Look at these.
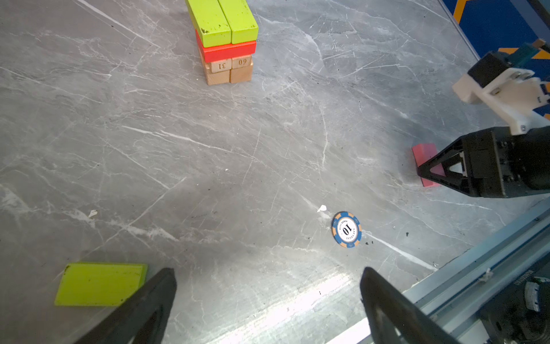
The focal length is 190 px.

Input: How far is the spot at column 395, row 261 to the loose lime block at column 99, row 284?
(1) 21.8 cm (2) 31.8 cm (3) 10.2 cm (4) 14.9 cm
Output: 2
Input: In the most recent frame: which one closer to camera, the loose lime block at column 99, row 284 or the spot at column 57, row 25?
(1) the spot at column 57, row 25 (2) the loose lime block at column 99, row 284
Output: 2
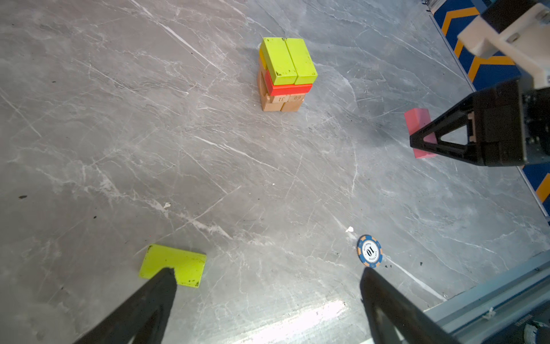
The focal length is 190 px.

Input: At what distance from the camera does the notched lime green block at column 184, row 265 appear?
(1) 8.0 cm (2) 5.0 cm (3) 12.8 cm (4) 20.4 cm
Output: 4
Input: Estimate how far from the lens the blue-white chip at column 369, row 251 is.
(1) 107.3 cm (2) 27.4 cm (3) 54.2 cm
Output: 2
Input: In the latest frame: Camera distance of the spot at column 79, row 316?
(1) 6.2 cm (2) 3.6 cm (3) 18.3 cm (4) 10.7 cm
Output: 3
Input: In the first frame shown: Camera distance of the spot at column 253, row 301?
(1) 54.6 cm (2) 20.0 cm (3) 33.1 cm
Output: 2
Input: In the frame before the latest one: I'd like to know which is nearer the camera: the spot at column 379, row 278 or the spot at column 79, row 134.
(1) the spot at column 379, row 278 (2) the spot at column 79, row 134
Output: 1
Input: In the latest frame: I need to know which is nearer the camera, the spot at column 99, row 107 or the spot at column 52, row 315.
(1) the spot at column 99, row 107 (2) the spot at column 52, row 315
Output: 2
